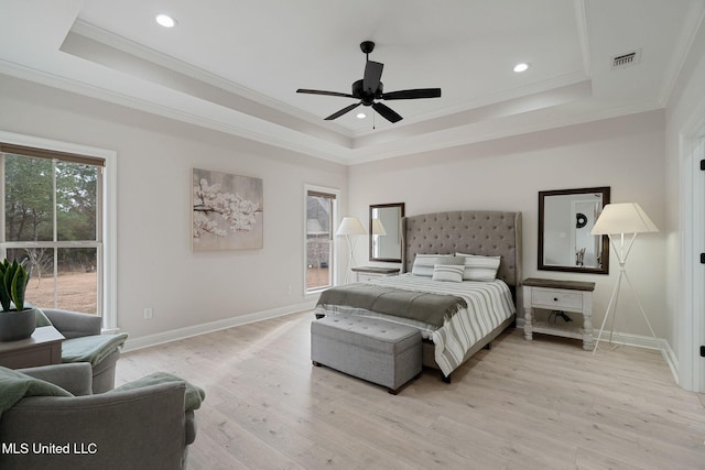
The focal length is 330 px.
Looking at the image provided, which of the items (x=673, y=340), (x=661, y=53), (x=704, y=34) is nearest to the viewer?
(x=704, y=34)

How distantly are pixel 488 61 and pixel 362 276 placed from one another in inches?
142

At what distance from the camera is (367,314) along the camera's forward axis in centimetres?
332

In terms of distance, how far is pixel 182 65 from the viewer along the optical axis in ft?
10.8

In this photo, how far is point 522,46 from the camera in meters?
3.01

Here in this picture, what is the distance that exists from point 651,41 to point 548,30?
726 millimetres

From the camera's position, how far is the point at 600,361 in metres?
3.27

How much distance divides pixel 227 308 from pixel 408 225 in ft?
9.95

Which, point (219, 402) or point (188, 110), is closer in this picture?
point (219, 402)

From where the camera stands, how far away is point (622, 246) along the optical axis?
3.66 m

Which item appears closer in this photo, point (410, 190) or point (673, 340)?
point (673, 340)

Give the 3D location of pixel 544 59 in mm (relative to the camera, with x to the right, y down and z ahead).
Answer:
(1896, -1728, 3230)

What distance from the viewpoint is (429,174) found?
5.29 meters

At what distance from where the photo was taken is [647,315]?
3629 millimetres

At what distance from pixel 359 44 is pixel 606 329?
4191 mm

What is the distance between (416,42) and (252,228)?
313 centimetres

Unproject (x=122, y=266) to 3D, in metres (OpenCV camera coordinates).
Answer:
(-2.45, 0.34, 3.50)

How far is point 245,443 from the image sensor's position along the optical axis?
2020mm

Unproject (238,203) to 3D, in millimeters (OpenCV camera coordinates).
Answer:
(-1571, -440, 4512)

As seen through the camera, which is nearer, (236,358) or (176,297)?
(236,358)

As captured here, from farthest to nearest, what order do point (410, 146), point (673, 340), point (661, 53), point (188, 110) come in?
point (410, 146)
point (188, 110)
point (673, 340)
point (661, 53)

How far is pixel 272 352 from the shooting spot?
3.52 m

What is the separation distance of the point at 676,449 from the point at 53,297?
199 inches
